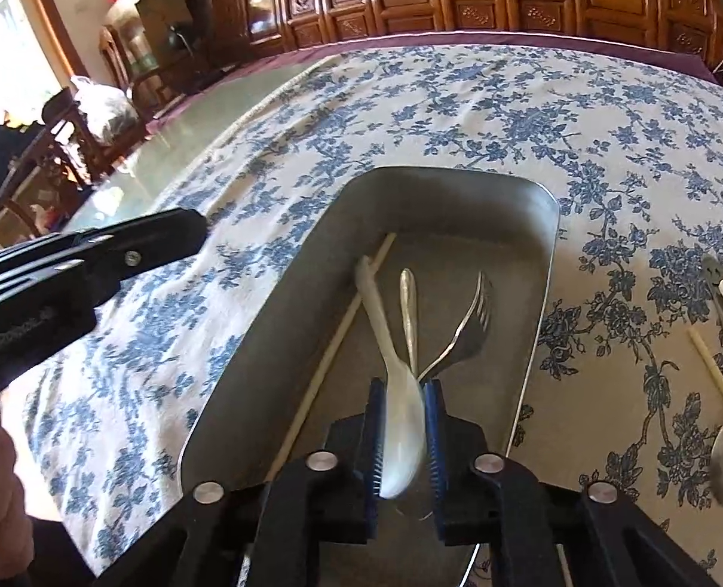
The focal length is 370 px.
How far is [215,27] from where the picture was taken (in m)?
1.410

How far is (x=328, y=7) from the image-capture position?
1126mm

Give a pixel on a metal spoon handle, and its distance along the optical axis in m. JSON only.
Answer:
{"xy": [409, 310], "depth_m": 0.209}

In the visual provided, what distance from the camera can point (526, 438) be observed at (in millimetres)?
147

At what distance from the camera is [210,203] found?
0.363 meters

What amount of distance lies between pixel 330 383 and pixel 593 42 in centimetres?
112.1

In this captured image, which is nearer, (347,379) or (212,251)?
(347,379)

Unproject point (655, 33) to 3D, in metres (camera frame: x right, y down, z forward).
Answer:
(0.829, -0.789, 0.606)

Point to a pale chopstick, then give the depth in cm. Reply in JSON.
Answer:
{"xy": [335, 339], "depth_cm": 21.0}

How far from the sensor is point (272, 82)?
2.018ft

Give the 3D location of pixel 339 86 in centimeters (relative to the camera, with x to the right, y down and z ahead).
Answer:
(-4.1, -30.7, 48.8)

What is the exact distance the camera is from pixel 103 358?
269 mm

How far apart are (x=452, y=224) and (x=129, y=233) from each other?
18.0 centimetres

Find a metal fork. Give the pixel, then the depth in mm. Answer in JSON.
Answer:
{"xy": [469, 328], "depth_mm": 189}

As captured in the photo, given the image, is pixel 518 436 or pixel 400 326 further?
pixel 400 326

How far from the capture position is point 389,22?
1.064 m

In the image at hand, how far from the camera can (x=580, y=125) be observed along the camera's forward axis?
0.918 ft

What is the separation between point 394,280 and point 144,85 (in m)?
1.736

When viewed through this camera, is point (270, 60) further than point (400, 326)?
Yes

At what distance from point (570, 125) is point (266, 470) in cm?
37.2

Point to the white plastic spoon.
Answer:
[400,423]

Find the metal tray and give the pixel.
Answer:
[538, 281]
